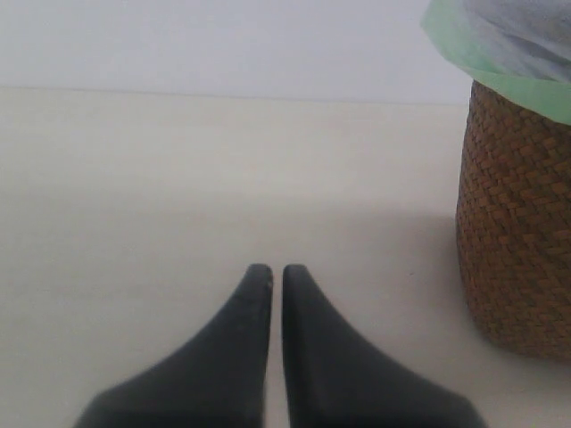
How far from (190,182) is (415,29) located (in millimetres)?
367

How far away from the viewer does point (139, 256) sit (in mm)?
382

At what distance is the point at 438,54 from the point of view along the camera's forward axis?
612 mm

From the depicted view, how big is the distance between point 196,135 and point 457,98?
0.378m

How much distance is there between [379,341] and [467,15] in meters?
0.202

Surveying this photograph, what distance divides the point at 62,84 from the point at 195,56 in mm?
210

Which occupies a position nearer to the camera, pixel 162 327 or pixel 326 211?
pixel 162 327

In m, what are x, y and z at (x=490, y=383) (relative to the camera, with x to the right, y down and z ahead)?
(0.134, 0.123, 0.287)

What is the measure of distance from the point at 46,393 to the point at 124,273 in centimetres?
10.7

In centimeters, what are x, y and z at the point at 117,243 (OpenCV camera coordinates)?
(-14.9, 4.4, 39.4)

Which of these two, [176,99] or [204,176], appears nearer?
[204,176]

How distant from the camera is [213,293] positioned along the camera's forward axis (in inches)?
13.71

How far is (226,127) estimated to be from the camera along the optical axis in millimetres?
583

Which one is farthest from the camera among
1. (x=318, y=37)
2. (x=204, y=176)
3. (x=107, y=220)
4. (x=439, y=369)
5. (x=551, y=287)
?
(x=318, y=37)

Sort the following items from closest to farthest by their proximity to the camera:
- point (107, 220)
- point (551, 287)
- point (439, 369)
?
1. point (551, 287)
2. point (439, 369)
3. point (107, 220)

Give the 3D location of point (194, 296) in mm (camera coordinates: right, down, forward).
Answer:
(-70, 81, 347)

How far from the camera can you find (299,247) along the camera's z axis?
0.395 m

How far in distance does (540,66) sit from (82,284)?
34.5cm

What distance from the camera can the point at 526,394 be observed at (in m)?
0.281

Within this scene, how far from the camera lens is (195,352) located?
2.93 inches

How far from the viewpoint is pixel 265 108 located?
2.073 ft

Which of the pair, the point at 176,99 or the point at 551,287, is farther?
the point at 176,99

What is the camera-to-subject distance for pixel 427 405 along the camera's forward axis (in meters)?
0.056
